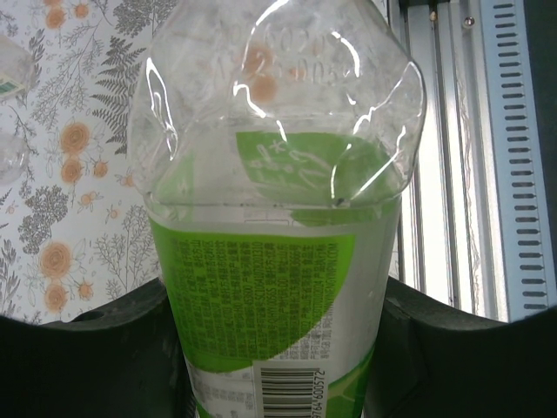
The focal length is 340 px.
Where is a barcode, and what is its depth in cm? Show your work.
Location: (287, 391)
Edges: (258, 390), (325, 390)
Size in the image = 325 - 258 = 67 px
Actual size ≈ 1.6 cm
Distance = focal length * actual size / size in the image = 340 * 1.6 / 67 = 8.1 cm
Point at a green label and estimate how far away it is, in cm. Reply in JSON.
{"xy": [248, 295], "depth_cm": 6.7}
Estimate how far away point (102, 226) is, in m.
0.39
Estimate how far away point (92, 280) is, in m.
0.38
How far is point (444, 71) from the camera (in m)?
0.35
